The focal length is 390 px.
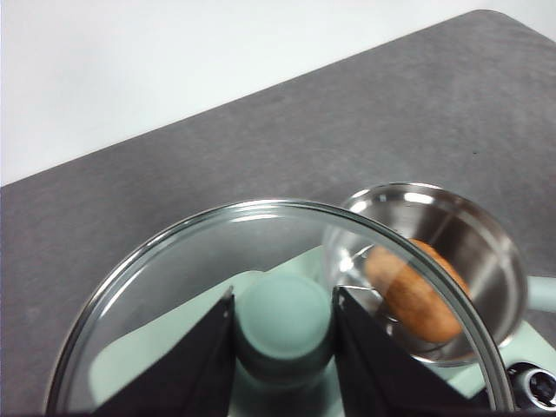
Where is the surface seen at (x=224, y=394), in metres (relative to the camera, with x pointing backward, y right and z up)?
(-0.105, -0.016, -0.049)

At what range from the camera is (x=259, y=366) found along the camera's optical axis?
10.6 cm

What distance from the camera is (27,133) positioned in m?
0.49

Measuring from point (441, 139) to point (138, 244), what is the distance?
0.45m

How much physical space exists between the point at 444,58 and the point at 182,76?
465 millimetres

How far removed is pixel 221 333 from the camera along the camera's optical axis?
9.7cm

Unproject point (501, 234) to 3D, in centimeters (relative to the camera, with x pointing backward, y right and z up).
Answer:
(-32.6, 17.8, -2.1)

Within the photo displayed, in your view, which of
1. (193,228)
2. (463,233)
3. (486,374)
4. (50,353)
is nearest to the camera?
(486,374)

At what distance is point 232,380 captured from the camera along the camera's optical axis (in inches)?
4.43

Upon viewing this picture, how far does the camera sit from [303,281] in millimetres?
118

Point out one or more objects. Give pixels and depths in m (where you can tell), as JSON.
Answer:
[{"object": "small steamer", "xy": [486, 261], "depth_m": 0.323}, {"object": "glass lid", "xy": [166, 287]}, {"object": "potato", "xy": [413, 293], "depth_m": 0.286}]

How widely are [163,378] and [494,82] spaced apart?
749mm

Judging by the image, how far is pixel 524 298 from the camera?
0.954 feet

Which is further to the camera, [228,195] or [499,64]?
[499,64]

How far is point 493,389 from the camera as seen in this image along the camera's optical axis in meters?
0.14

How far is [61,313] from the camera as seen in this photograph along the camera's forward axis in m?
0.42

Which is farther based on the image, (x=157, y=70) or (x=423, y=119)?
(x=423, y=119)

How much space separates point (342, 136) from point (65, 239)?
394mm
